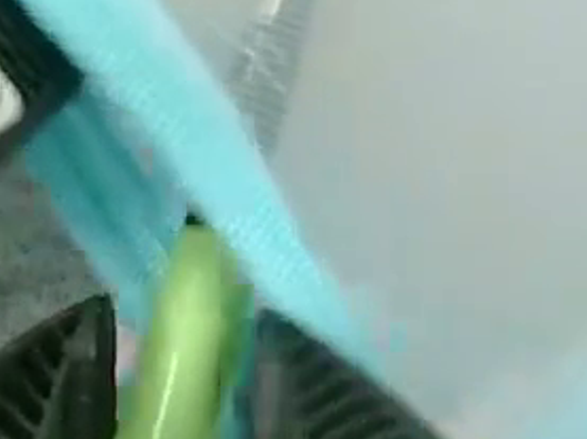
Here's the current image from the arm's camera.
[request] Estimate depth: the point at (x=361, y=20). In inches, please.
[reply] Relative to the camera, the point at (x=361, y=20) sits at a depth of 9.5 in.
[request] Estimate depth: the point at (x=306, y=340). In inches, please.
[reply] Relative to the camera, the point at (x=306, y=340) sits at a depth of 4.9 in.
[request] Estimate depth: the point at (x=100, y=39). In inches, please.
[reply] Relative to the camera, the point at (x=100, y=39) sits at a depth of 5.3 in.
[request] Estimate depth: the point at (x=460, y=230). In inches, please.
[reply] Relative to the camera, the point at (x=460, y=230) sits at a depth of 9.8 in.
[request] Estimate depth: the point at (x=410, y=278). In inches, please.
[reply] Relative to the camera, the point at (x=410, y=278) sits at a depth of 9.6 in.
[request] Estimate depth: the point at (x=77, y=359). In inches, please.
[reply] Relative to the camera, the point at (x=77, y=359) sits at a depth of 4.6 in.
